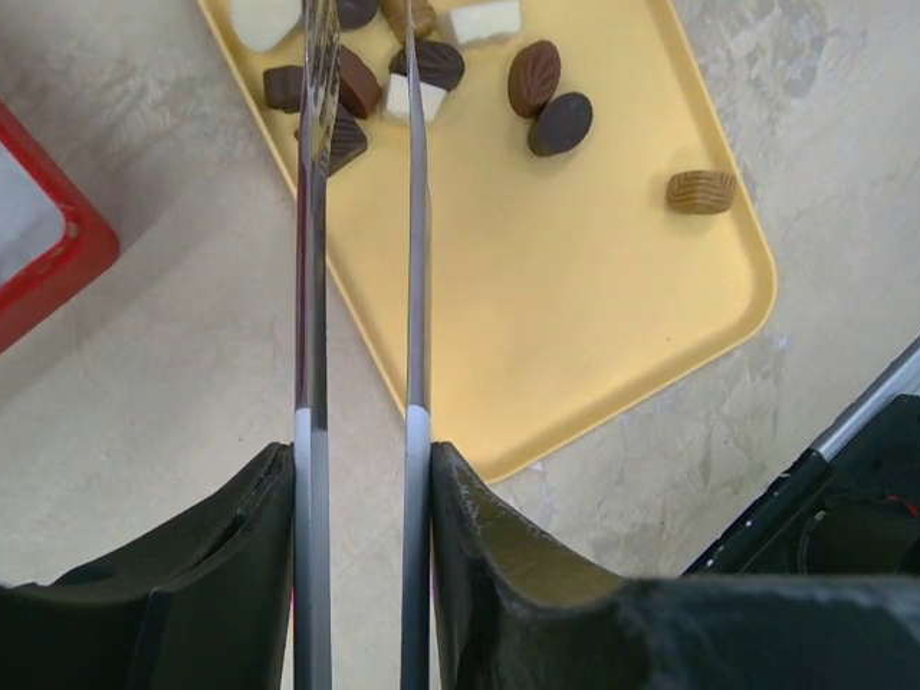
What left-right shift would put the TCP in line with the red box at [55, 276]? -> Taken left-right from the claw, the red box at [55, 276] is located 12.4cm to the left.
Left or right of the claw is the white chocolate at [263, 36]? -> The lateral correction needed for the white chocolate at [263, 36] is to the left.
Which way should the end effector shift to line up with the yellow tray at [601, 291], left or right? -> To bring the tool in line with the yellow tray at [601, 291], nudge it right.
